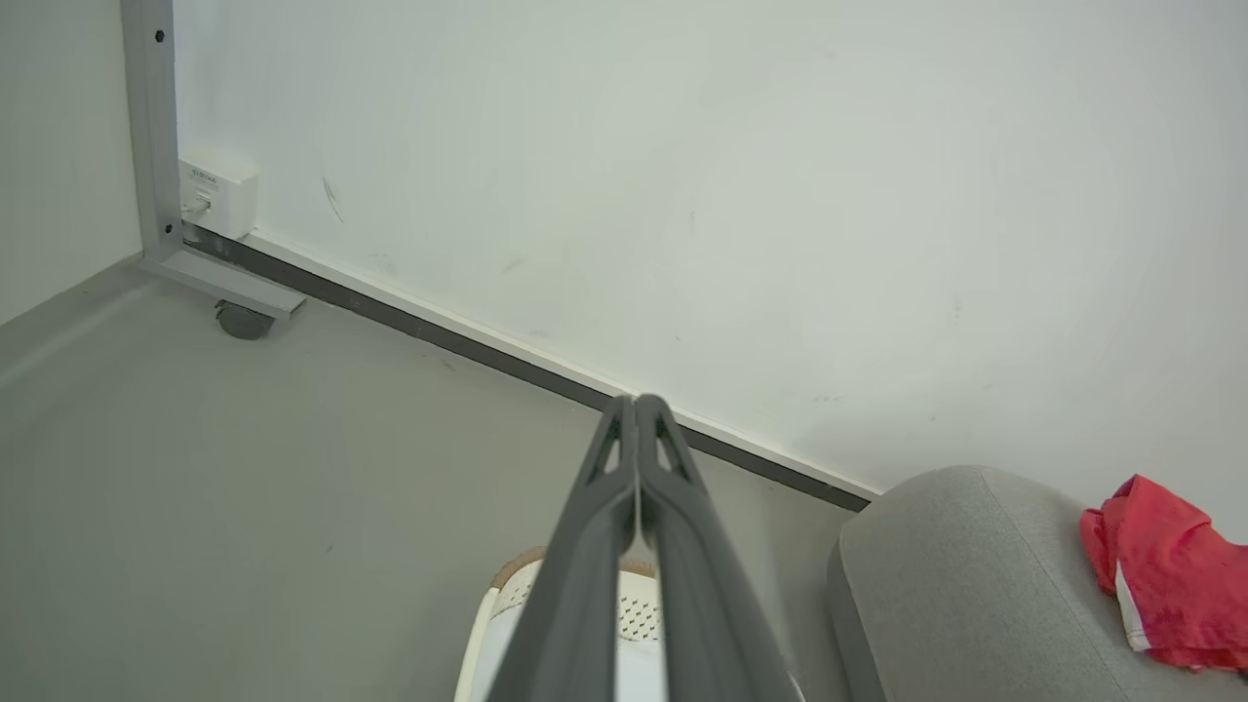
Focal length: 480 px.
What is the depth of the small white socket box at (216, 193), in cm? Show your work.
True size ≈ 10.0 cm
Edge pixels: (208, 229), (225, 157)
Size in the image = √((225 − 208)² + (229 − 157)²) = 74 px
Depth = focal length × true size ÷ size in the image = 480 × 10.0 ÷ 74 = 64.9 cm
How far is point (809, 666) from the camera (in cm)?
64.4
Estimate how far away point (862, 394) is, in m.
0.806
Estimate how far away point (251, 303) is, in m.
0.591
